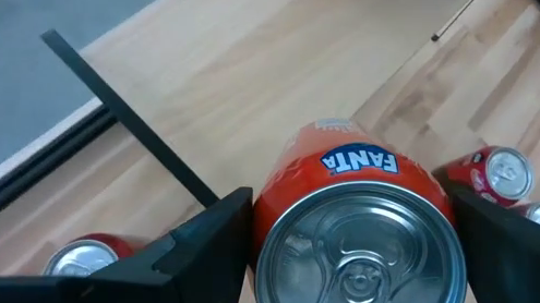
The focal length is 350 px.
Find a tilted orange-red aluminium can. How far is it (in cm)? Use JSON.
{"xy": [350, 238], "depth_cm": 8.9}
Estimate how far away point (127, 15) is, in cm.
133.3
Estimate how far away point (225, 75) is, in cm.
30.4
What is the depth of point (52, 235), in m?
0.374
